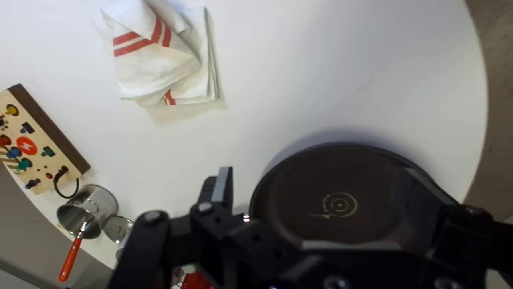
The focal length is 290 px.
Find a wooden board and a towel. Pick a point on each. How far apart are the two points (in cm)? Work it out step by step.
Wooden board: pixel (29, 129), depth ≈ 53.5 cm
Towel: pixel (157, 36), depth ≈ 38.3 cm
Difference across the image ≈ 30.5 cm
Depth difference = 53.5 - 38.3 = 15.2 cm
Total distance = sqrt(difference across the image^2 + depth difference^2) = sqrt(30.5^2 + 15.2^2) = 34.1 cm
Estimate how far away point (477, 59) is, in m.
0.387
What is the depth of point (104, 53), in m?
0.472
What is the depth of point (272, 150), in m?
0.507
